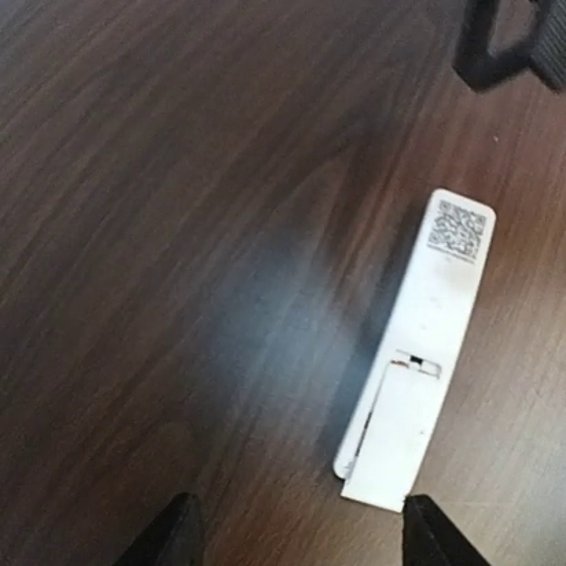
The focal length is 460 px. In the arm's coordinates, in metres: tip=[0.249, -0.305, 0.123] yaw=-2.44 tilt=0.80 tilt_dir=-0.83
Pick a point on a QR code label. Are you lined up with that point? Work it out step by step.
QR code label: pixel (458, 228)
Going straight down, the gripper lands at: (311, 484)
Gap right in the image ≈ 0.073 m
Gap up in the image ≈ 0.119 m
Image right, in the arm's axes = (cos(yaw), sin(yaw)) = (cos(-2.44), sin(-2.44)) = (-0.764, -0.645)
Image up, in the arm's axes = (-sin(yaw), cos(yaw)) = (0.645, -0.764)
Move = gap right × image right + gap up × image up = 0.073 × (-0.764, -0.645) + 0.119 × (0.645, -0.764) = (0.021, -0.138) m
Goal = tip + move = (0.249, -0.305) + (0.021, -0.138) = (0.270, -0.443) m
Length of the move = √(0.021² + (-0.138)²) = 0.140 m
Lined up (within 0.02 m)? 0.140 ≥ 0.02, so no
